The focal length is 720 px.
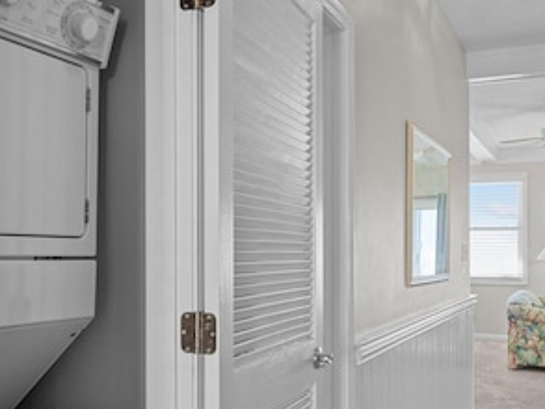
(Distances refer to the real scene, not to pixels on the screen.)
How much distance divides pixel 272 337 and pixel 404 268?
1.60 metres

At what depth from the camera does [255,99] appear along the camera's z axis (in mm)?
1740

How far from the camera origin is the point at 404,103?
3354mm

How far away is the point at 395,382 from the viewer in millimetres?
3001

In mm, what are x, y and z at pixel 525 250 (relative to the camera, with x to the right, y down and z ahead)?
(3415, 620, 9705)

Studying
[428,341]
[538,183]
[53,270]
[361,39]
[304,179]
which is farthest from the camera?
[538,183]

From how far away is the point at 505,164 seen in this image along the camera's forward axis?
988 centimetres

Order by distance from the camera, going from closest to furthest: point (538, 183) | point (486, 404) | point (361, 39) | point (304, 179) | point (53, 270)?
1. point (53, 270)
2. point (304, 179)
3. point (361, 39)
4. point (486, 404)
5. point (538, 183)

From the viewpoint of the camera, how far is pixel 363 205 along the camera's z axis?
2697 millimetres

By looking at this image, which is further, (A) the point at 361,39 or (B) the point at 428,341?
(B) the point at 428,341

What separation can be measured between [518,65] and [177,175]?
3.83m

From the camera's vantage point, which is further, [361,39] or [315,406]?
[361,39]

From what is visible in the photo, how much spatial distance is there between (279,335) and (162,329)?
0.42 meters

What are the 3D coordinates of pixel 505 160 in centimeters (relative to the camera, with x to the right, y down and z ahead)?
(315, -58, 983)

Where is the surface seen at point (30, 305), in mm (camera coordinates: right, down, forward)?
(-470, 198, 1410)

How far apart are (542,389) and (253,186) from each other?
5092mm

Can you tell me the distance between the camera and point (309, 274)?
2.06 meters

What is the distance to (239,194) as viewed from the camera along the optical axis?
1.64 meters

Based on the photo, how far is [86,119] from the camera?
155cm

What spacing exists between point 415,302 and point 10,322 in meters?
2.45

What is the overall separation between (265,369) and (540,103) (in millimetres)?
5530

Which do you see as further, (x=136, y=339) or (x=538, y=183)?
(x=538, y=183)

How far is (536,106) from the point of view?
6.68 m
